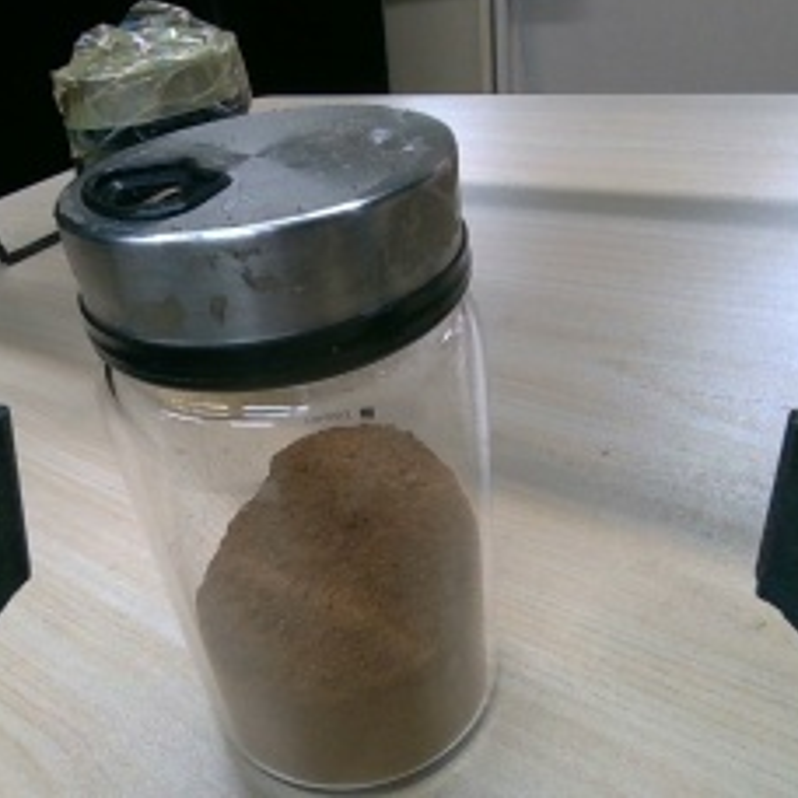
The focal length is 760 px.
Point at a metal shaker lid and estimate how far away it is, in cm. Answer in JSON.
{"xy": [264, 239], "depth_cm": 8.3}
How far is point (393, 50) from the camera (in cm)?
185.1
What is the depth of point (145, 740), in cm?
15.3
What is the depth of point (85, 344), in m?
0.31
